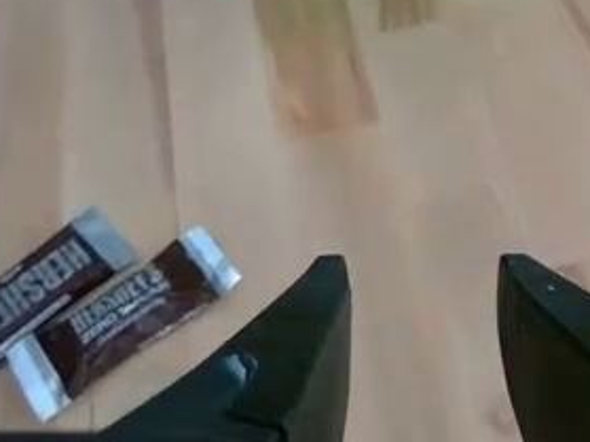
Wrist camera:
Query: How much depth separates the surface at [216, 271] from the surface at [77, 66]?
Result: 6.6 cm.
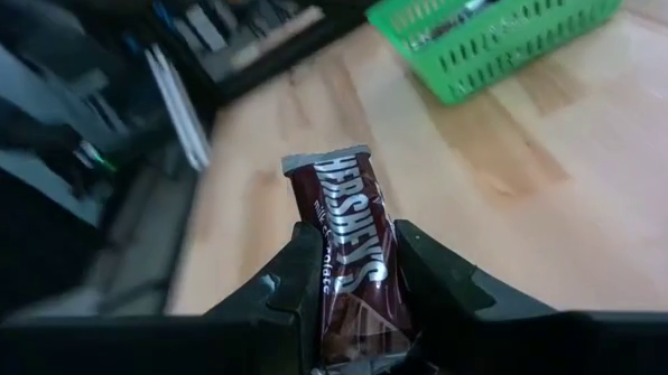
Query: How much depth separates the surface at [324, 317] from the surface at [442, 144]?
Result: 15.1 cm.
